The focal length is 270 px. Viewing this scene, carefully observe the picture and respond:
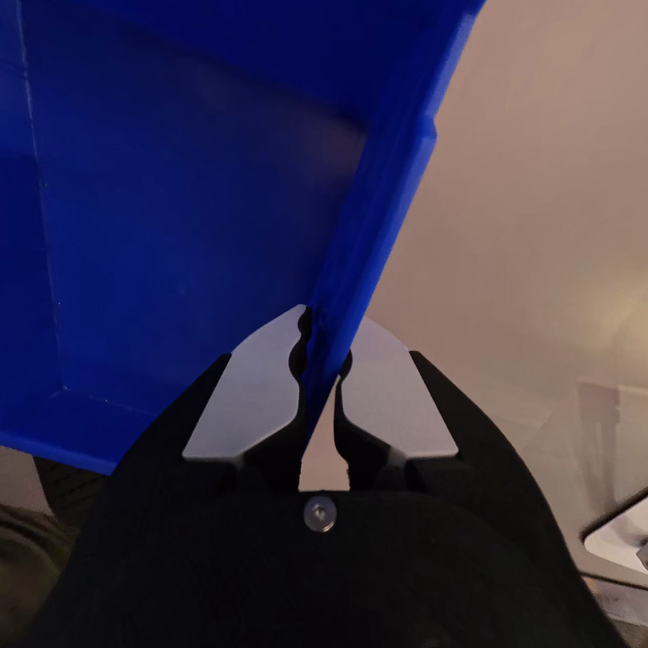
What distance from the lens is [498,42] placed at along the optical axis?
129 mm

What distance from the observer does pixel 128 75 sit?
5.65 inches

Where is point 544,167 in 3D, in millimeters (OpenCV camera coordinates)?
(120, -85, 148)

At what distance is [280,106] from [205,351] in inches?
6.55

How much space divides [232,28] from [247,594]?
0.182 m

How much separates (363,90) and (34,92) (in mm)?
180

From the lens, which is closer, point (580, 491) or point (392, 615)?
point (392, 615)

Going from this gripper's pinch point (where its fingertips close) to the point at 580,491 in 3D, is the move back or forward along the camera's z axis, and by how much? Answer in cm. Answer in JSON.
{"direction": "forward", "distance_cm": 14.2}

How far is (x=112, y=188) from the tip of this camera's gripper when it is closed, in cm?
15.2

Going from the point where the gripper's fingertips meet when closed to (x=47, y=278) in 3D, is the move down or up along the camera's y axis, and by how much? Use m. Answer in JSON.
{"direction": "up", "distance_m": 0.025}

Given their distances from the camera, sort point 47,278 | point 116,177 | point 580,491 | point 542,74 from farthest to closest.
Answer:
1. point 580,491
2. point 47,278
3. point 116,177
4. point 542,74

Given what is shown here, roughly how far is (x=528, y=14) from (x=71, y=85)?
23.1cm

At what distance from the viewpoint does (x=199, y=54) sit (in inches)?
5.41

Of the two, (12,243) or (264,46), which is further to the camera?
(12,243)

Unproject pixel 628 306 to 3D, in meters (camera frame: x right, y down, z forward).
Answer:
(0.197, -0.011, 0.176)

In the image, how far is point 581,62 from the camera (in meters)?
0.129

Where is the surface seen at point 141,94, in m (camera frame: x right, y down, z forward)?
(-0.098, -0.123, 0.146)

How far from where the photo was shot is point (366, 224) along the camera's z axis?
0.301 ft

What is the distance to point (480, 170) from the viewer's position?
15.1 cm

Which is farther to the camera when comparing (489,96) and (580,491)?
(580,491)

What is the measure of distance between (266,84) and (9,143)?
0.148 metres

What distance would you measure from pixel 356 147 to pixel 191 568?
0.177m

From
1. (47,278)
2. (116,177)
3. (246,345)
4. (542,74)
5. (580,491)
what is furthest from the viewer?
(580,491)

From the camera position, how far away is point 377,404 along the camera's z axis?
7.7 cm

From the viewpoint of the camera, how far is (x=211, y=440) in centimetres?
6.7

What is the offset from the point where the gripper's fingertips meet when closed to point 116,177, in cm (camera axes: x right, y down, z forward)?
(-12.5, -8.2, 2.0)

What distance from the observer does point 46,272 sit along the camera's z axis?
0.189 metres
